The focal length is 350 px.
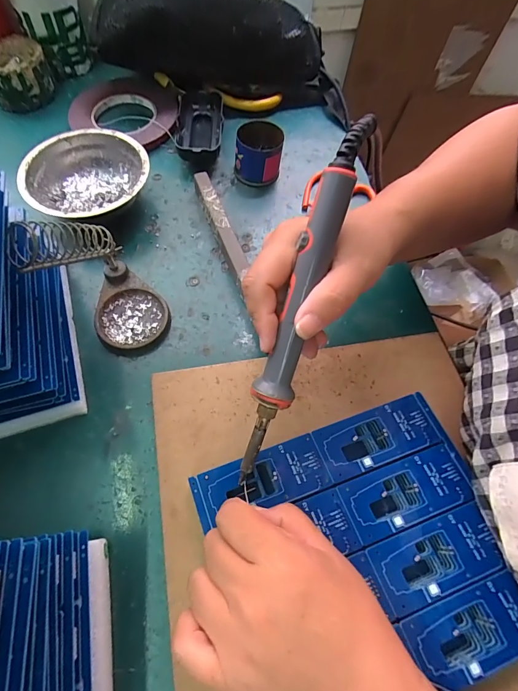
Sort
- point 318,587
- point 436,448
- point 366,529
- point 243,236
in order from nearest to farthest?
1. point 318,587
2. point 366,529
3. point 436,448
4. point 243,236

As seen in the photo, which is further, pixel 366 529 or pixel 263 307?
pixel 366 529

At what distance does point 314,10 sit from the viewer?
495 mm

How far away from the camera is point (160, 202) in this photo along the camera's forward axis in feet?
1.27

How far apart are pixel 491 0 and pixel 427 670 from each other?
884 mm

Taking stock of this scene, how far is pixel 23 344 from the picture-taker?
0.23 meters

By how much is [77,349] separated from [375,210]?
0.847 ft

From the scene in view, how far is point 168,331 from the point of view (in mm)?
315

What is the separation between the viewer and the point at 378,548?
0.770 feet

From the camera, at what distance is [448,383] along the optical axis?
31.6 cm

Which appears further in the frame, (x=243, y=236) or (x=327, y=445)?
(x=243, y=236)

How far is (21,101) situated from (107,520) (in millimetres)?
504

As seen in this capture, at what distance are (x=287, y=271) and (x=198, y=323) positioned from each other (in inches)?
5.61

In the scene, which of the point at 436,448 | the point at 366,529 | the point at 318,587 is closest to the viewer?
the point at 318,587

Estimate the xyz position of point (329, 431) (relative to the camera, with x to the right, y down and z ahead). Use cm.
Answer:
(5.2, 6.5, 26.8)

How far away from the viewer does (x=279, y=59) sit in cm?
42.8

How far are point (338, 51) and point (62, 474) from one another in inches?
26.77

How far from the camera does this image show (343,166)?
0.18 metres

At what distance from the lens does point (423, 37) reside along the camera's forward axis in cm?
60.3

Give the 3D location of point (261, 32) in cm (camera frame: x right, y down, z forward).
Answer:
(0.0, -35.0, 39.6)

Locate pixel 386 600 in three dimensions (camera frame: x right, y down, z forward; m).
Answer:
(0.078, 0.160, 0.222)

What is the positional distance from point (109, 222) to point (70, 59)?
0.28 m

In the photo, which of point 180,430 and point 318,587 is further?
point 180,430
